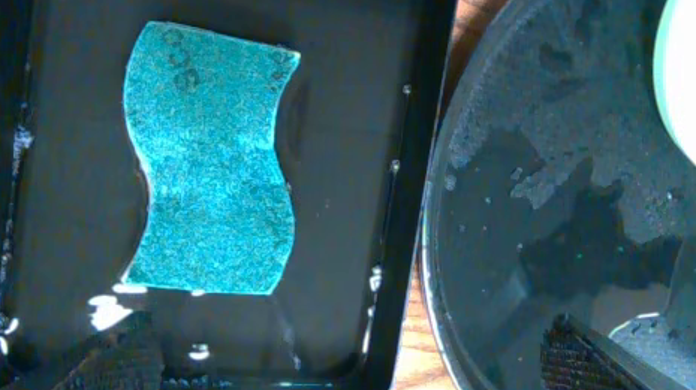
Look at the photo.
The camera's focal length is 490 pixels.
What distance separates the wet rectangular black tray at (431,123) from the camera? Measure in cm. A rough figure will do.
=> around 25 cm
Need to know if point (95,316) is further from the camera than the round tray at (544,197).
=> nope
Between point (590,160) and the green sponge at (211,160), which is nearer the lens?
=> the green sponge at (211,160)
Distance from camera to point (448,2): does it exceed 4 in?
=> yep
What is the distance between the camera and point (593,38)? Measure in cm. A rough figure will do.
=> around 28 cm
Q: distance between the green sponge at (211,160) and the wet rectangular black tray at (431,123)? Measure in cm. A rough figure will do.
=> around 11 cm
